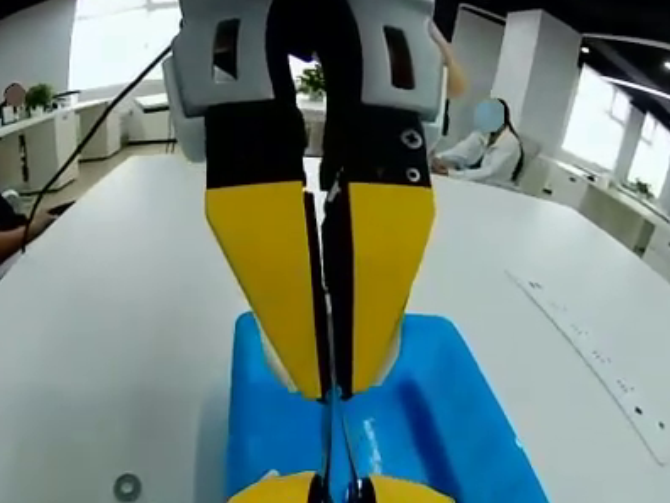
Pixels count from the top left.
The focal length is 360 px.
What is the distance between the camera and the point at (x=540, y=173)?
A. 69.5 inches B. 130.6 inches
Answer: B
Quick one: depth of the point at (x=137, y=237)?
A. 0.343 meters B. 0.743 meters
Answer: A
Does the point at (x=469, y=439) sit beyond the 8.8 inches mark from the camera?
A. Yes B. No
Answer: B
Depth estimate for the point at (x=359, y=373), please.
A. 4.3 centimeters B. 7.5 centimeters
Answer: B
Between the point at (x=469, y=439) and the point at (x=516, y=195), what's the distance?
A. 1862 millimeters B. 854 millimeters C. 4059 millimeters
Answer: B
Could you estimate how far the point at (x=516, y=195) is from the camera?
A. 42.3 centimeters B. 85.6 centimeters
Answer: B
